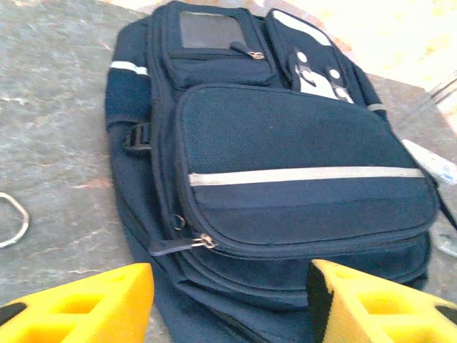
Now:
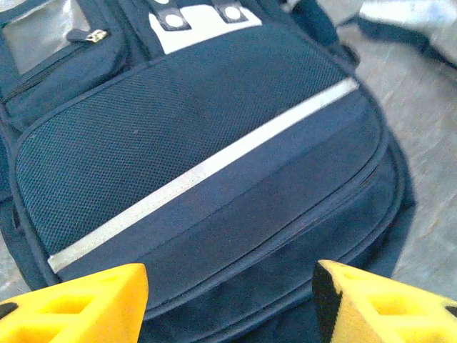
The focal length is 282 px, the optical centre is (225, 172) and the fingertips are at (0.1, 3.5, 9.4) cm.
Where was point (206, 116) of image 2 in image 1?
[318, 141]
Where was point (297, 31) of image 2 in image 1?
[386, 125]
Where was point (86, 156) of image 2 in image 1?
[234, 124]
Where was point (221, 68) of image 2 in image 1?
[335, 119]
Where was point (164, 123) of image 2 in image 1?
[291, 132]
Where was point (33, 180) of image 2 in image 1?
[194, 119]
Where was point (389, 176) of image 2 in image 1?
[424, 247]
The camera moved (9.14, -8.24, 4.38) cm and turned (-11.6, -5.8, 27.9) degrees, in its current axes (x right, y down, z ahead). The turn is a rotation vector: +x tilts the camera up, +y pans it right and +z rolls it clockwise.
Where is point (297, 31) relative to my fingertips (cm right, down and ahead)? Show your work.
Match in image 1: (386, 125)
Lens distortion: small
Without the rotation = (386, 125) rotated by (11.6, 5.8, -27.9) degrees = (379, -30)
Disparity in x = 379 - 297 = 82 px
Pixels from centre = 379 - 225 = 154 px
Depth = (focal length * move right - pixels from centre * move ahead) / disparity = (282 * 9.14 - 154 * 4.38) / 82 = (2577.48 - 674.52) / 82 = 1902.96 / 82 = 23.2 cm
Right of the camera = (x - centre x) * depth / focal length = (297 - 225) * 23.2 / 282 = 5.9 cm
Down from the camera = (y - centre y) * depth / focal length = (31 - 172) * 23.2 / 282 = -11.6 cm
Offset = (right, down, depth) - fingertips = (5.9, -11.6, 23.2) - (0.1, 3.5, 9.4) = (5.8, -15.1, 13.8) cm
Is that point where the fingertips would close? no
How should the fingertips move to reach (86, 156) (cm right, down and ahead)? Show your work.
Match in image 1: (234, 124)
Lens distortion: small
Without the rotation = (234, 124) rotated by (11.6, 5.8, -27.9) degrees = (224, 59)
Disparity in x = 224 - 86 = 138 px
Pixels from centre = 224 - 225 = -1 px
Depth = (focal length * move right - pixels from centre * move ahead) / disparity = (282 * 9.14 - (-1) * 4.38) / 138 = (2577.48 - (-4.38)) / 138 = 2581.86 / 138 = 18.7 cm
Right of the camera = (x - centre x) * depth / focal length = (86 - 225) * 18.7 / 282 = -9.2 cm
Down from the camera = (y - centre y) * depth / focal length = (156 - 172) * 18.7 / 282 = -1.1 cm
Offset = (right, down, depth) - fingertips = (-9.2, -1.1, 18.7) - (0.1, 3.5, 9.4) = (-9.3, -4.6, 9.3) cm
Is that point where the fingertips would close? no
